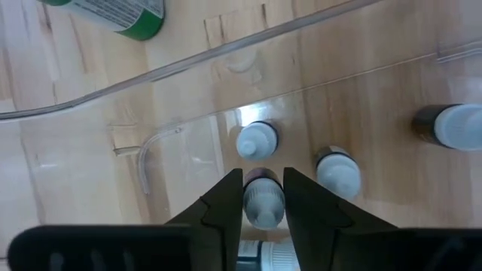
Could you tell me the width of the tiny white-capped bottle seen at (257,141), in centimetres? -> 2.0 cm.
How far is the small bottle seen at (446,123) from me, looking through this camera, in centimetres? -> 9.7 cm.
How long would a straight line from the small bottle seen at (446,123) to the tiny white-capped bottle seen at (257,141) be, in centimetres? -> 7.6 cm.
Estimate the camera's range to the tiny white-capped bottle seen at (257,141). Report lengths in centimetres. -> 10.5 cm.
